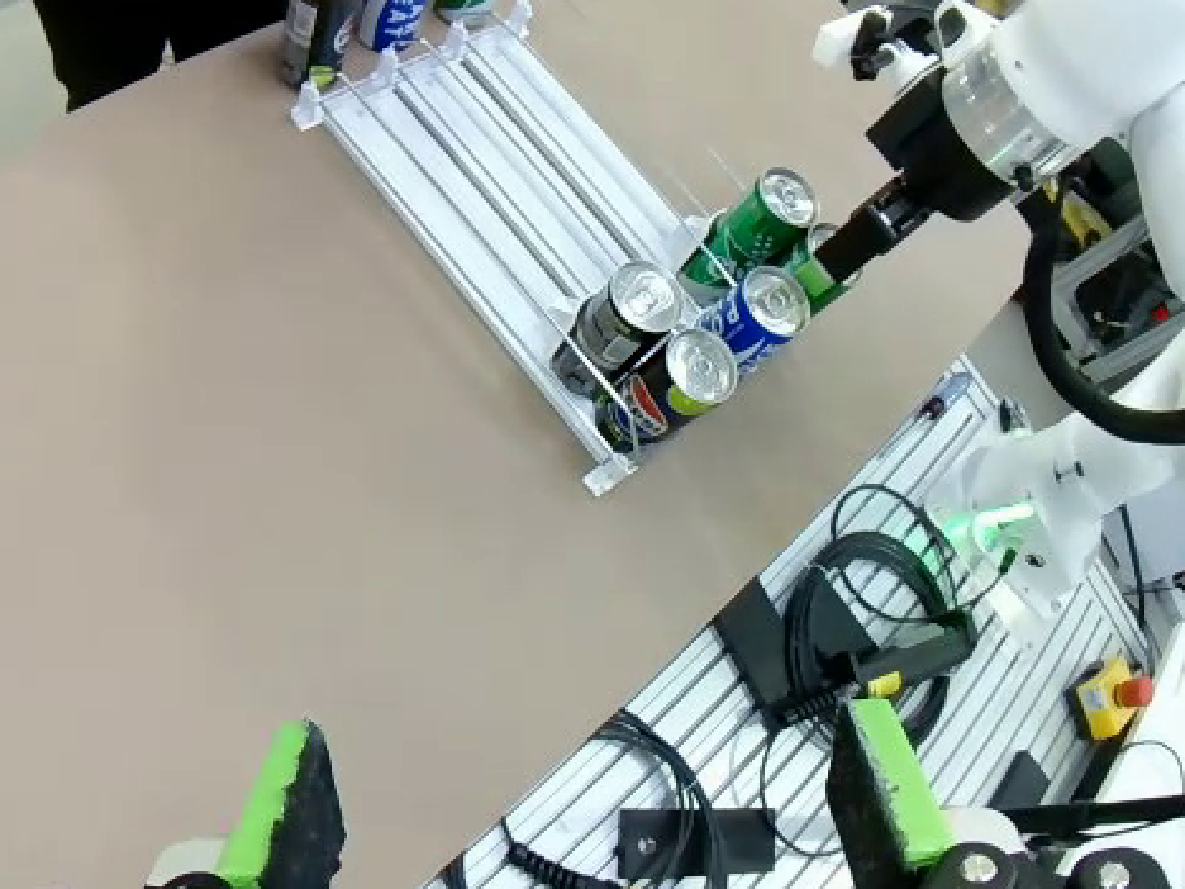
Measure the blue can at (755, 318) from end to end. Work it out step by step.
Actual size ~ 6.0 cm
Endpoints: (727, 343), (794, 284)
Apparent size = sqrt((794 - 727)**2 + (343 - 284)**2) = 89 px
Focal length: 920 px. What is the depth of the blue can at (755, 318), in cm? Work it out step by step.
Distance = focal length * actual size / apparent size = 920 * 6.0 / 89 = 62.0 cm
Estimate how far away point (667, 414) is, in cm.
59.0
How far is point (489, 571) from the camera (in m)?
0.614
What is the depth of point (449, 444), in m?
0.631
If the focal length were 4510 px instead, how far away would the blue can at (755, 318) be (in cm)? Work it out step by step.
Distance = focal length * actual size / apparent size = 4510 * 6.0 / 89 = 304.0 cm
